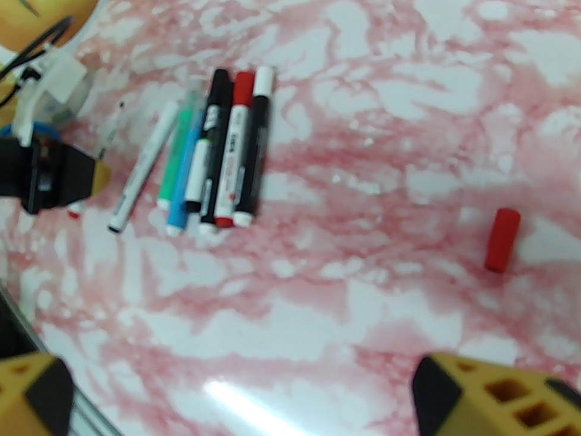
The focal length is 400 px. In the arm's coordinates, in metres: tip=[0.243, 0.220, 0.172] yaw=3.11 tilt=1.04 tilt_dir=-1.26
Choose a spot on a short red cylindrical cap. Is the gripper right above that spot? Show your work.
Short red cylindrical cap: pixel (502, 239)
Where the gripper would land: (381, 375)
Error right in the image ≈ 0.090 m
Error up in the image ≈ 0.068 m
Image right, in the arm's axes = (cos(yaw), sin(yaw)) = (cos(3.11), sin(3.11)) = (-1.000, 0.032)
Image up, in the arm's axes = (-sin(yaw), cos(yaw)) = (-0.032, -1.000)
Move = error right × image right + error up × image up = 0.090 × (-1.000, 0.032) + 0.068 × (-0.032, -1.000) = (-0.092, -0.065) m
Goal = tip + move = (0.243, 0.220) + (-0.092, -0.065) = (0.151, 0.155) m
Distance to move = √((-0.092)² + (-0.065)²) = 0.113 m
Lined up (within 0.02 m)? 0.113 ≥ 0.02, so no
